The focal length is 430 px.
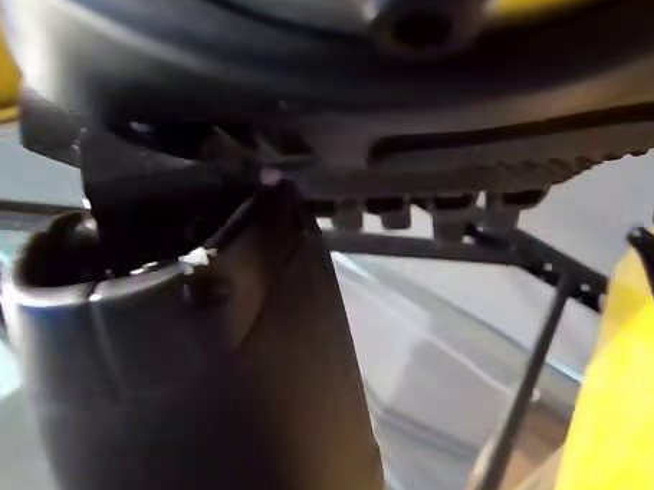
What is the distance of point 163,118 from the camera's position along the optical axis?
0.065 m

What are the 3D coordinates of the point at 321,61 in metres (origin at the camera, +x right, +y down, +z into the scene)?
(-0.001, -0.023, 0.056)

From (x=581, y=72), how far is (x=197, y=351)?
60 mm

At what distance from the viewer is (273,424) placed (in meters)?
0.062

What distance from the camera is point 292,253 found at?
68mm

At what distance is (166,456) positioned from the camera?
57 millimetres

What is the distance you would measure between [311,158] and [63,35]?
0.112 ft

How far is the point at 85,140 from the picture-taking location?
0.068 metres

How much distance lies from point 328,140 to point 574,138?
0.038 metres

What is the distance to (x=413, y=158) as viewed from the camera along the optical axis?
0.230 feet

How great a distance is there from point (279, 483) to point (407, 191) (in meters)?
0.052

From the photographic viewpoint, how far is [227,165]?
0.221 ft

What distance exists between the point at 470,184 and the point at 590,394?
304mm

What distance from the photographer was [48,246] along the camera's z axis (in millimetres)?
66

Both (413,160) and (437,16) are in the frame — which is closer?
(437,16)

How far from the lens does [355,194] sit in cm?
8.1

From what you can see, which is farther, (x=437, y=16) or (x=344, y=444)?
(x=344, y=444)

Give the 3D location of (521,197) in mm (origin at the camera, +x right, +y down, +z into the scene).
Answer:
(40, -10, 87)

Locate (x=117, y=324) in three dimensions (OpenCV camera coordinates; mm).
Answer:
(-23, 9, 51)

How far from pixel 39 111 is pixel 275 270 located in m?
0.046
